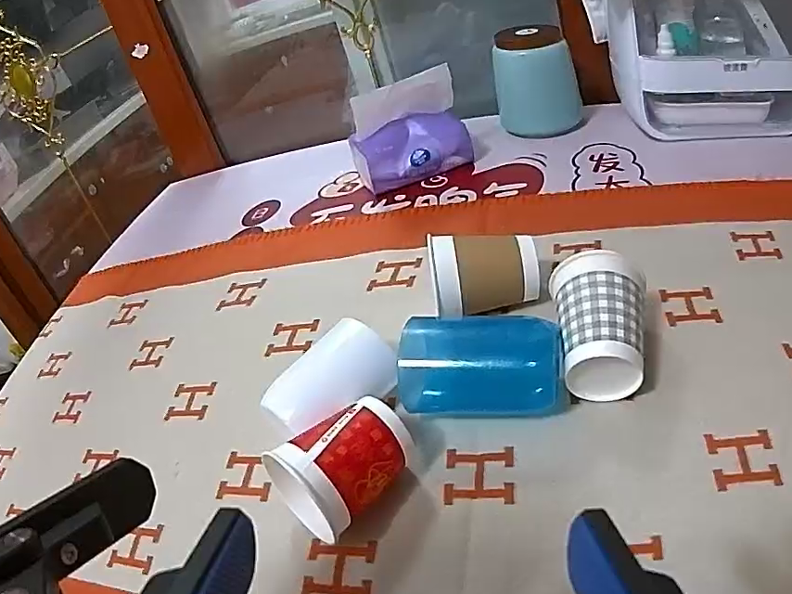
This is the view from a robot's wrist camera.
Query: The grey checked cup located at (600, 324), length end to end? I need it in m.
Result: It comes to about 0.106m.
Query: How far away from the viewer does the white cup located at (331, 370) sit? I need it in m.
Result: I'd estimate 0.390m.
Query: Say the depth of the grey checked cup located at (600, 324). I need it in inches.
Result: Close to 13.7in.
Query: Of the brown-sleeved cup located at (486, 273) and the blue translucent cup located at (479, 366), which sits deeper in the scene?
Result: The brown-sleeved cup is further away.
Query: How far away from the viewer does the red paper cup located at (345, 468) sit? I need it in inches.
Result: It's about 12.8in away.
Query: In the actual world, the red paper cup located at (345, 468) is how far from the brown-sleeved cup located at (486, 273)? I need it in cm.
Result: It's about 19.3cm.
